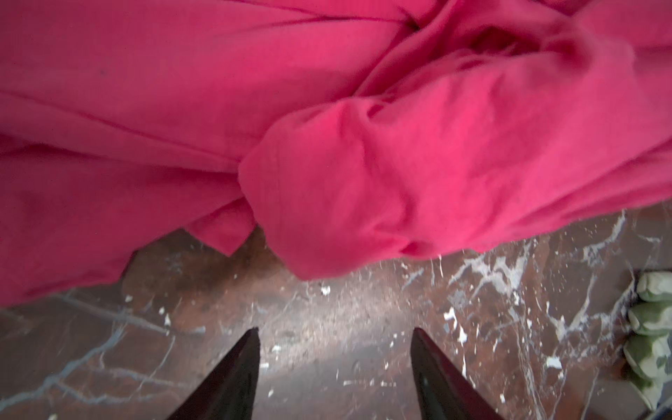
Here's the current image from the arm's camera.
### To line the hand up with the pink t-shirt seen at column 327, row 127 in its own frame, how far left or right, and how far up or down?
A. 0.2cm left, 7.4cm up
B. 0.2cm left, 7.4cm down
A

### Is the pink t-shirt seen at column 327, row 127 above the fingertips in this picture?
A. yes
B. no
A

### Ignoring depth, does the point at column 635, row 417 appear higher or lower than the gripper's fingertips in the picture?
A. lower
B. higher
A

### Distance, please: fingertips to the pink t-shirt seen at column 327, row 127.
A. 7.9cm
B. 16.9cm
A

